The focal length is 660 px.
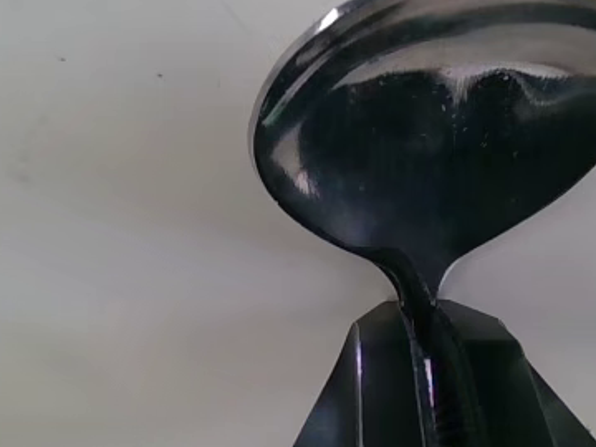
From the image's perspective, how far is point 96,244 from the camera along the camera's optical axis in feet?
0.346

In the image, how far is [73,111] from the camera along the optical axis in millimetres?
98

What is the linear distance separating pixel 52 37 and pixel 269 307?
0.051m

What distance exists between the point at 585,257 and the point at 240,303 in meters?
0.056

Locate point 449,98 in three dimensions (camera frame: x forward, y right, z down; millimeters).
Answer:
(84, 19, -16)

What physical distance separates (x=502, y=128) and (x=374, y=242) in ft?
0.073

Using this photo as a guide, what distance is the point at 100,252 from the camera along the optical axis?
0.106 meters

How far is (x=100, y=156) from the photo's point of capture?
3.92 inches

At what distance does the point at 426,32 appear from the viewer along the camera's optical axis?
0.271 ft

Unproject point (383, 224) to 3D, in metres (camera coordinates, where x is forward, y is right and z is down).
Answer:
(0.089, 0.012, 0.000)

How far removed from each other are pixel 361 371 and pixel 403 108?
0.033 metres

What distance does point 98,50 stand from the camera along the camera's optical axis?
0.094 metres

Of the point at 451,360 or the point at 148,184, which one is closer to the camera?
the point at 451,360

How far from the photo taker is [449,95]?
0.084 m

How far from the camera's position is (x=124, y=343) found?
0.112 metres

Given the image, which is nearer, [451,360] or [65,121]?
[451,360]

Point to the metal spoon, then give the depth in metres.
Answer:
(452, 106), 0.084 metres
